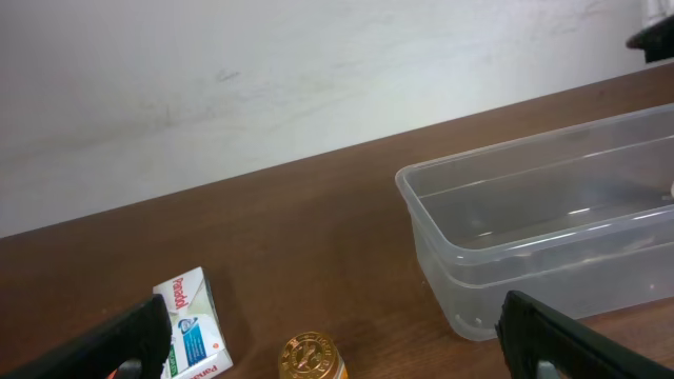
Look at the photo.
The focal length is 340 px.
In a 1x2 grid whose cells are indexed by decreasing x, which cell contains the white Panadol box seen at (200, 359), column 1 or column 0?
column 1

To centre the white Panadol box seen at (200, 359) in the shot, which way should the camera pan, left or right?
left

